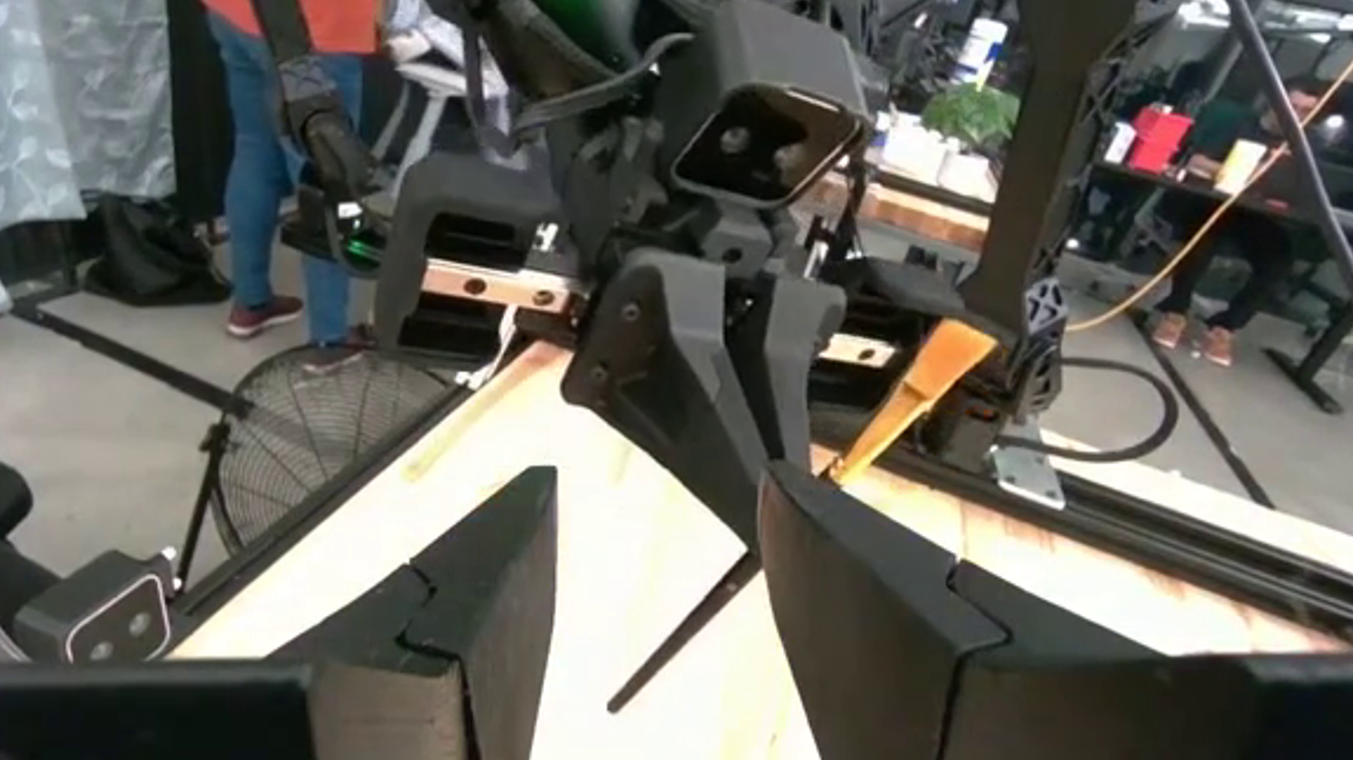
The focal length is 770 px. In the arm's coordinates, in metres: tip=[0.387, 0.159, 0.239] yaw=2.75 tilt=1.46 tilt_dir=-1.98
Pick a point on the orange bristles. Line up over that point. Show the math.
Orange bristles: at (907, 401)
Spot straight below the gripper: below the picture
Error right in the picture ~ 0.104 m
Error up in the picture ~ 0.142 m
Picture right, in the arm's axes = (cos(yaw), sin(yaw)) = (cos(2.75), sin(2.75)) = (-0.924, 0.382)
Picture up, in the arm's axes = (-sin(yaw), cos(yaw)) = (-0.382, -0.924)
Move = error right * picture right + error up * picture up = 0.104 * (-0.924, 0.382) + 0.142 * (-0.382, -0.924) = (-0.150, -0.091) m
Goal = tip + move = (0.387, 0.159) + (-0.150, -0.091) = (0.237, 0.068) m
Distance to move = sqrt((-0.150)**2 + (-0.091)**2) = 0.175 m
Lined up already (within 0.02 m)? 0.175 >= 0.02, so no
